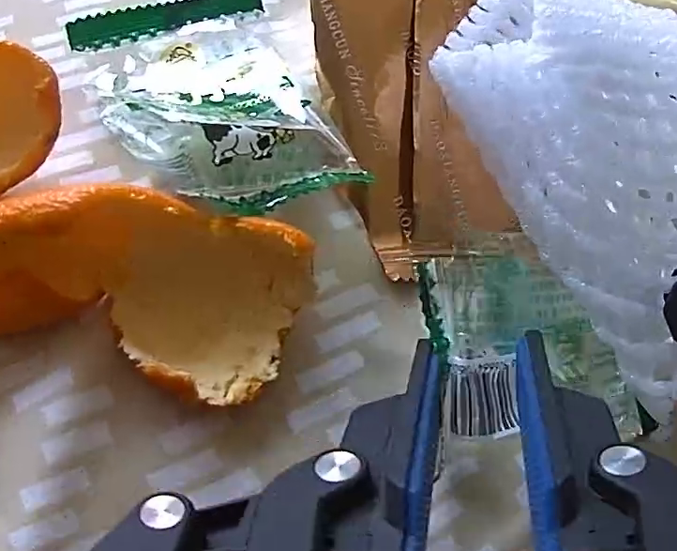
Q1. Distance from camera to pixel (8, 366): does it exceed 200 millimetres? Yes or no?
A1. no

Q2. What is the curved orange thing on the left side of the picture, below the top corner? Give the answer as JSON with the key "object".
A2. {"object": "orange peel"}

Q3. What depth would a depth sensor at the camera report for the brown snack packet @ (385, 109)? (in millimetres) Number only.
A3. 142

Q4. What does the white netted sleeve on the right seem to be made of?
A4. Soft plastic foam

Q5. Need depth of pixel (31, 185) from the camera. (in millimetres) Number only.
A5. 130

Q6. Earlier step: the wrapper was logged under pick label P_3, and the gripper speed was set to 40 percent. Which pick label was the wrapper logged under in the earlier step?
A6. The wrapper was logged under pick label P_3.

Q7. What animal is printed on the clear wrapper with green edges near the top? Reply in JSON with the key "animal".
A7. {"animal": "cow"}

